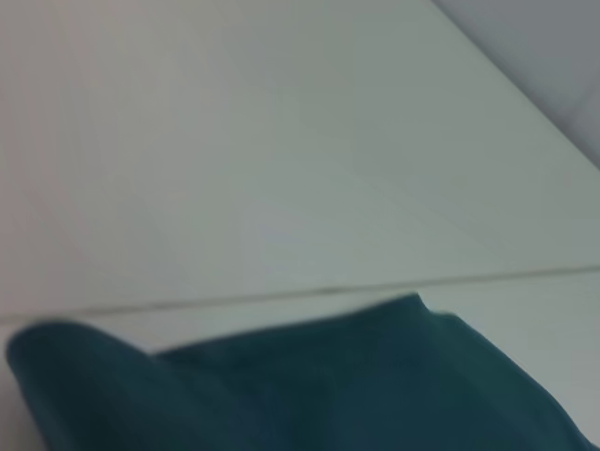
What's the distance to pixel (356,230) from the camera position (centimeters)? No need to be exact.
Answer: About 54 cm
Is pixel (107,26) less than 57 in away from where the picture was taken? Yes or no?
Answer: Yes
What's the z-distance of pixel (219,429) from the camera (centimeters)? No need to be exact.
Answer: About 35 cm
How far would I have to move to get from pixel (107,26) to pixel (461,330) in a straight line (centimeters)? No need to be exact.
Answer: About 31 cm
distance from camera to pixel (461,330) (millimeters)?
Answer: About 494 mm
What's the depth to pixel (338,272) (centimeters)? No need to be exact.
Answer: About 49 cm
